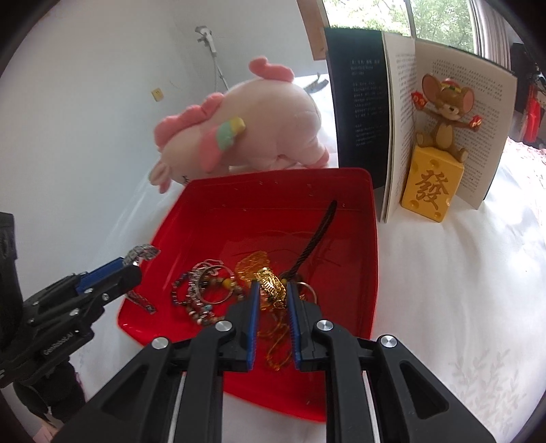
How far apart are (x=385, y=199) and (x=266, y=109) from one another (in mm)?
194

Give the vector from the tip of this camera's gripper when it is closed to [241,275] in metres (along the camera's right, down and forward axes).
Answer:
(-0.037, 0.014, 0.111)

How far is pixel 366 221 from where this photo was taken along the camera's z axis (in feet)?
0.736

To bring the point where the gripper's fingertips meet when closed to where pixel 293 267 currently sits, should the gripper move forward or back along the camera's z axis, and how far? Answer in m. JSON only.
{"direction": "forward", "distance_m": 0.100}

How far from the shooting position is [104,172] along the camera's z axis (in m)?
0.830

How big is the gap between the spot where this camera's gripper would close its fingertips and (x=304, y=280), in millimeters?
98

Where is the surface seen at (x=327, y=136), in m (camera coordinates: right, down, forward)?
(0.106, -0.184, 0.364)

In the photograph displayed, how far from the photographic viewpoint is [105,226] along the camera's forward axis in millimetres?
879

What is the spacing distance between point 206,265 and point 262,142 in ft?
0.616

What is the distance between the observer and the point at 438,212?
201 millimetres

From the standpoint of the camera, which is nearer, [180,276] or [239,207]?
[180,276]

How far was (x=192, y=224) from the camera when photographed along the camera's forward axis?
1.007 feet

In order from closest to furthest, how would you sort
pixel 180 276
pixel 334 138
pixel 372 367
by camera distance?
1. pixel 372 367
2. pixel 180 276
3. pixel 334 138

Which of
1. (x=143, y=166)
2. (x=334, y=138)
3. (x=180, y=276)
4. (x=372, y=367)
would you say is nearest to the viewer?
(x=372, y=367)

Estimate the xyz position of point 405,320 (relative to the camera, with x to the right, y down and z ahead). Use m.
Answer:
(0.128, 0.086, 0.159)

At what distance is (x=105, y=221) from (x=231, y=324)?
1.202 m

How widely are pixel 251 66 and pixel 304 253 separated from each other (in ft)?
0.924

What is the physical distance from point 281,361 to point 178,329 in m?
0.136

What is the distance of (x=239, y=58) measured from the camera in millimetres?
1166

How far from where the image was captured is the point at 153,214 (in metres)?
0.402

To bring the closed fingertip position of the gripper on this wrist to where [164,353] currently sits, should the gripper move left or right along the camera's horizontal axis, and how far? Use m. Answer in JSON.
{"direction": "left", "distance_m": 0.040}

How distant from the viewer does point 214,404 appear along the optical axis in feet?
0.144

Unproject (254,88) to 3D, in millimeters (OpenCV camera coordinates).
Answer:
(-27, -210, 252)

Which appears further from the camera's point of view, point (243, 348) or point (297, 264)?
point (297, 264)

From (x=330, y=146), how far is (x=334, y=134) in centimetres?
4.8

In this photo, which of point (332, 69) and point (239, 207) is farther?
point (239, 207)

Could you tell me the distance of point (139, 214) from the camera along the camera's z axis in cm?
42.7
